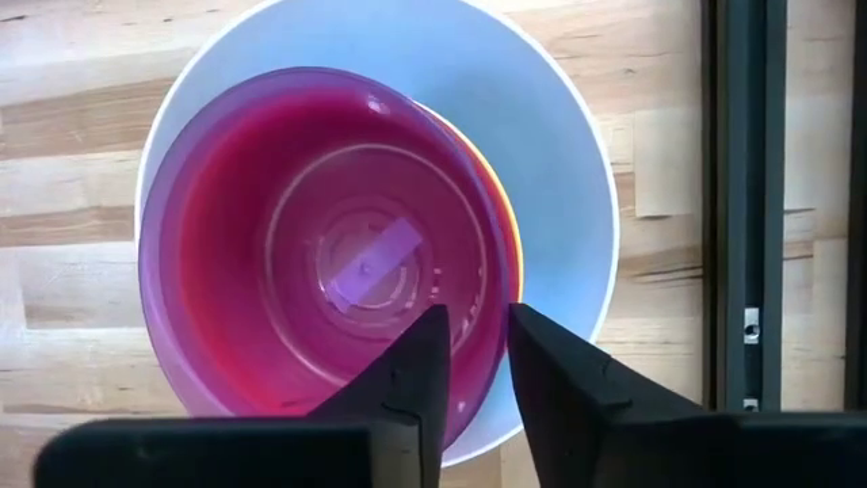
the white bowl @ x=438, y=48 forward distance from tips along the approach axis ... 55 mm.
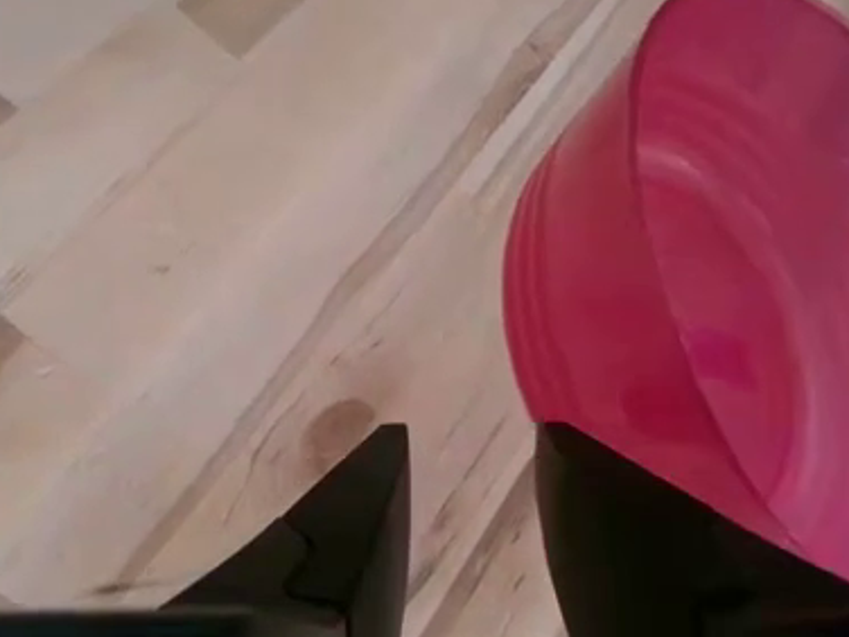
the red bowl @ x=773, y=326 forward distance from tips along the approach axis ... 64 mm.
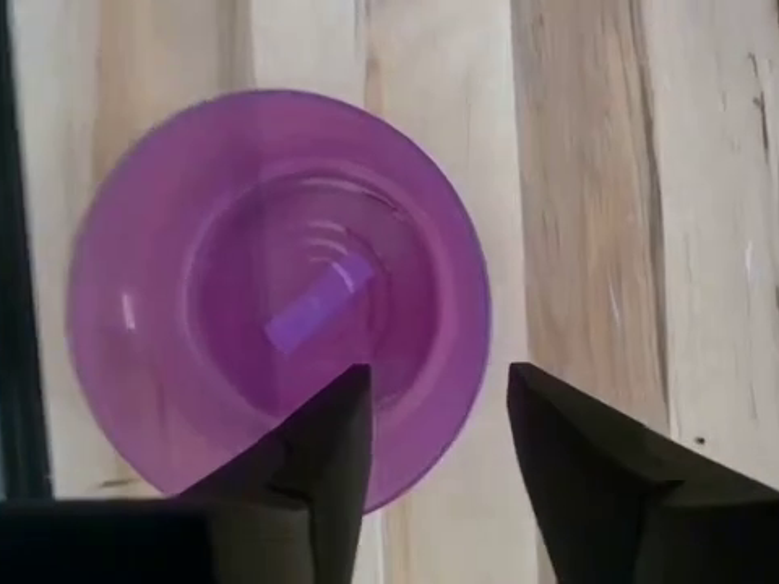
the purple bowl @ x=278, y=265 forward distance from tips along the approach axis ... 89 mm.
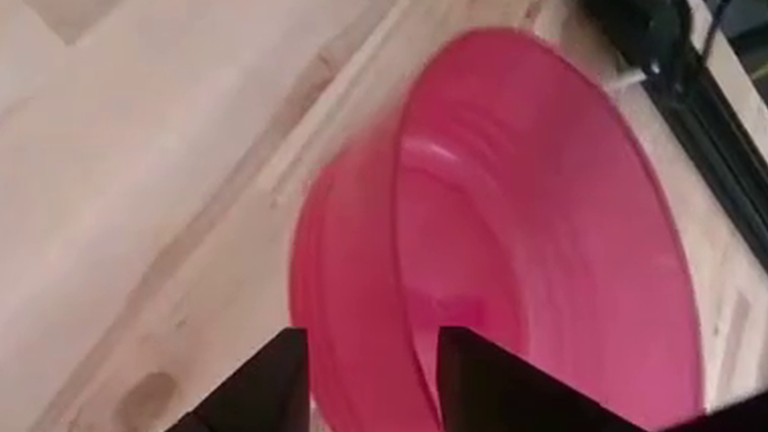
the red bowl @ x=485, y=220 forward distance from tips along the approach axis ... 80 mm.
